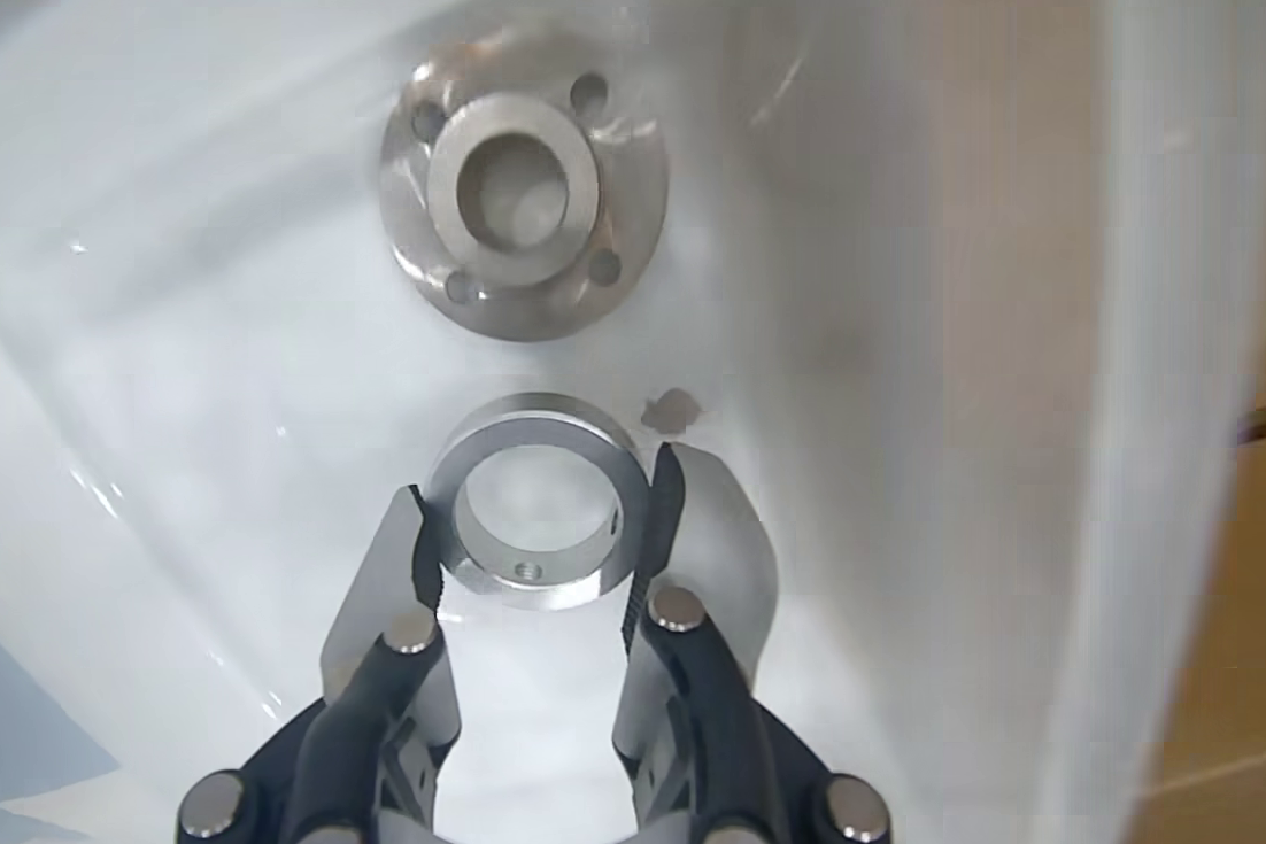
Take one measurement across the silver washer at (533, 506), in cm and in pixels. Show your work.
True span ≈ 4.7 cm
Opposite edges: (512, 603), (559, 395)
Apparent span = √((559 - 512)² + (603 - 395)²) = 213 px
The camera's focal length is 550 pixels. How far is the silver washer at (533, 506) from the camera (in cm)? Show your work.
Distance = focal length · true span / apparent span = 550 · 4.7 / 213 = 12.1 cm
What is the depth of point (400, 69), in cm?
10.6
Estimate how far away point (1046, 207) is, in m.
0.110
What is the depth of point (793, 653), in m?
0.169
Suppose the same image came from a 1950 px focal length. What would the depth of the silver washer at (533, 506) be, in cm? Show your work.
Distance = focal length · true span / apparent span = 1950 · 4.7 / 213 = 43.0 cm
